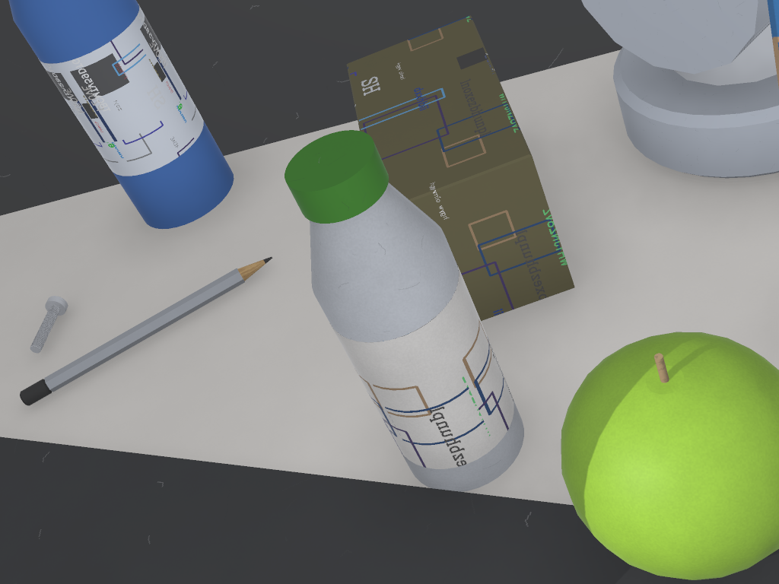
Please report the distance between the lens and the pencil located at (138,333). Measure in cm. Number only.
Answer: 53.1
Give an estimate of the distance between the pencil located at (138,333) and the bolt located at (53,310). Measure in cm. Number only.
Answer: 7.1
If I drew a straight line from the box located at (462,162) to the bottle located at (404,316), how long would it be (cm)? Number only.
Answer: 10.5
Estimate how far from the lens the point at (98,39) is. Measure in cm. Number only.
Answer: 53.0
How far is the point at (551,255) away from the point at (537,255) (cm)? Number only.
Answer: 0.6
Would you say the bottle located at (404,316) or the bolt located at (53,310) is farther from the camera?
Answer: bolt
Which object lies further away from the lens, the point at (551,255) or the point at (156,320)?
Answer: point at (156,320)
